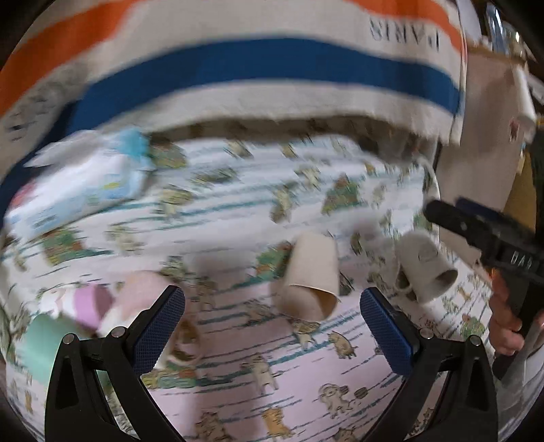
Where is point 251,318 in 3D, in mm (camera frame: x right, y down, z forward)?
(-26, 118, 252)

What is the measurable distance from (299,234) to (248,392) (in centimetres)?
22.4

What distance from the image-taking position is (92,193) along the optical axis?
146 mm

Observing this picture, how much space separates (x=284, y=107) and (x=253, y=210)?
0.14 m

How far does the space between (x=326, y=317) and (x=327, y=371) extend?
0.253ft

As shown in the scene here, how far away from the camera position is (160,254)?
0.756ft

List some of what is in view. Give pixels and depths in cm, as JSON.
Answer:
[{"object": "tablecloth", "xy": [238, 373], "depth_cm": 18.9}]

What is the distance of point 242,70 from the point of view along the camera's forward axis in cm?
19.4

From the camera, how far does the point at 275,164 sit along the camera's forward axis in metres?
0.27

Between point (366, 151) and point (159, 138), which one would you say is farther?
point (366, 151)

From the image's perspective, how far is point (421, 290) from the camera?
0.25 m

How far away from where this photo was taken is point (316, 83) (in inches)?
8.48

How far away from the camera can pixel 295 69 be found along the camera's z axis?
0.20 m

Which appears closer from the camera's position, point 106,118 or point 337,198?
point 106,118

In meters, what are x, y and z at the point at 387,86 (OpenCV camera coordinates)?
(0.185, -0.223, 0.238)

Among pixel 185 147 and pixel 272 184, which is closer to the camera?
pixel 272 184

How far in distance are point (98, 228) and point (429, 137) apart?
454mm

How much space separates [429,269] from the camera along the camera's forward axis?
23.8cm
